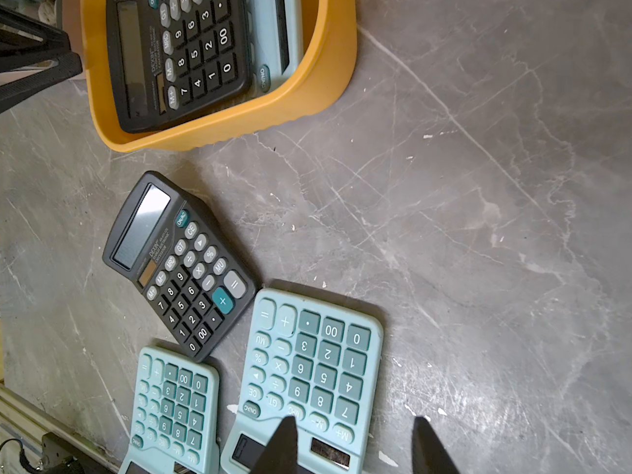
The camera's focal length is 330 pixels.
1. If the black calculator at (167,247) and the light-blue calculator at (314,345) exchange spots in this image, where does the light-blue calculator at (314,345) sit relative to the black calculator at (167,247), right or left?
left
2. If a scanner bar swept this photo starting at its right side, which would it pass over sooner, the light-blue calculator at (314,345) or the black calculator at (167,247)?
the light-blue calculator
